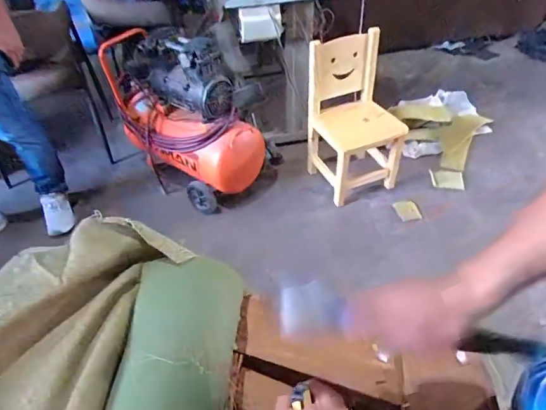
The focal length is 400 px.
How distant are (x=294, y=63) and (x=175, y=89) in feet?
1.89

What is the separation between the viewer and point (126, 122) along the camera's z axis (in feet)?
5.88

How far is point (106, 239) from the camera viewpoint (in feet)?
1.64

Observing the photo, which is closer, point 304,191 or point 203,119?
point 203,119

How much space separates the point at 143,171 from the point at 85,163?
0.816 feet

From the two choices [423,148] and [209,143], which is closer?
[209,143]

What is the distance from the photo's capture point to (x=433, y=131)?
2.07m

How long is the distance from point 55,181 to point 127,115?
415 millimetres

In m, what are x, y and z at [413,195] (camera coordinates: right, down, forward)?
(0.631, -0.044, 1.791)

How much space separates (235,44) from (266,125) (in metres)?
0.43

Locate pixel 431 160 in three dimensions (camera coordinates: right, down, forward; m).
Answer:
(0.776, -0.216, 1.957)

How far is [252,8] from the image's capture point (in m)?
1.55

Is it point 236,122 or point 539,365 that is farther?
point 236,122

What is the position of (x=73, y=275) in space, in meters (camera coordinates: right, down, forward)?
(-0.230, 0.081, 0.459)

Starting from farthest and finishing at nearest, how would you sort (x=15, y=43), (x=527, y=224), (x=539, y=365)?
(x=15, y=43) → (x=539, y=365) → (x=527, y=224)

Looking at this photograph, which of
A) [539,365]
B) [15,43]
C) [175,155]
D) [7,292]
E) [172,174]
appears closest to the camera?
[539,365]

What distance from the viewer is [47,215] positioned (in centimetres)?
168.4

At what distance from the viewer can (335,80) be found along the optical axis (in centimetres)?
161.9

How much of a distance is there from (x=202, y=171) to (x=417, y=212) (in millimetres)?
927

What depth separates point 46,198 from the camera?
168.7 cm

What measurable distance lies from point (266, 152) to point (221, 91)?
398 mm

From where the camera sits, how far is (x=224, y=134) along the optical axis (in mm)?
1566

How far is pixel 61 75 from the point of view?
155.8cm
